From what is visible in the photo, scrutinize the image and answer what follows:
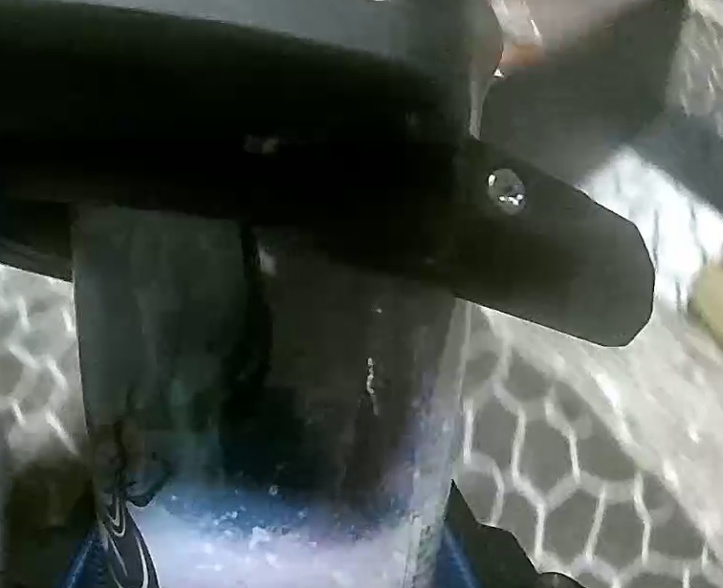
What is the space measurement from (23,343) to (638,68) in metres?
0.373

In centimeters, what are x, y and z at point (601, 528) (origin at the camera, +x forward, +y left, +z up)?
(21.7, -10.3, -9.5)

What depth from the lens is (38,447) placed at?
0.773ft

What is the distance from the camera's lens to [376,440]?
78mm

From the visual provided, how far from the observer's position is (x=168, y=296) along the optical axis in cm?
6.8

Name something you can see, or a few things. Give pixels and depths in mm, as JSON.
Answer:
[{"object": "upright can", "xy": [273, 526], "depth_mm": 77}]

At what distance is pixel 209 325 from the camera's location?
6.9 cm

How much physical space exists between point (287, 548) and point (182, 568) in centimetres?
1.7

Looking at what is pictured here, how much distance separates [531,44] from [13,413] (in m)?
0.375

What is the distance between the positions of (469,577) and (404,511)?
16mm

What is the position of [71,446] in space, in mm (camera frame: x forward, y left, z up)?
(237, 131, -69)

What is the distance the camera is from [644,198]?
337mm

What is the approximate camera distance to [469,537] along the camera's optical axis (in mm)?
95

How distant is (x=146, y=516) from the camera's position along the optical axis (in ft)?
0.256

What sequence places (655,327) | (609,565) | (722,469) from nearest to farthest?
(609,565) < (722,469) < (655,327)

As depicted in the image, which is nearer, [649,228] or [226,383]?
[226,383]

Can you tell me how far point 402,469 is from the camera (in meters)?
0.083

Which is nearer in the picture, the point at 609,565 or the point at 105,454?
the point at 105,454
